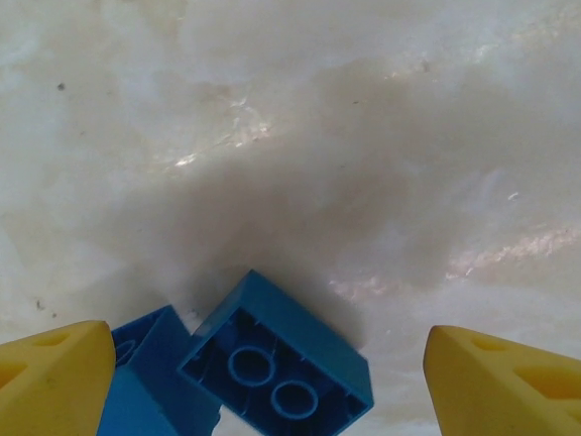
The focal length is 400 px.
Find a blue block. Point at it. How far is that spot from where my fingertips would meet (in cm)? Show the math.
Where the fingertips would meet: pixel (269, 344), depth ≈ 9.4 cm
Blue block: pixel (262, 356), depth ≈ 11.6 cm
Forward = object depth − fingertip depth = 11.6 − 9.4 = 2.2 cm
Right of the fingertips ≈ -0.2 cm
Down from the fingertips ≈ 1.2 cm
Total distance = √(forward² + right² + down²) = √(2.2² + (-0.2)² + 1.2²) = 2.5 cm
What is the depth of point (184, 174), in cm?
12.2
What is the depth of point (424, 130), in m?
0.108
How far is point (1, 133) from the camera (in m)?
0.127
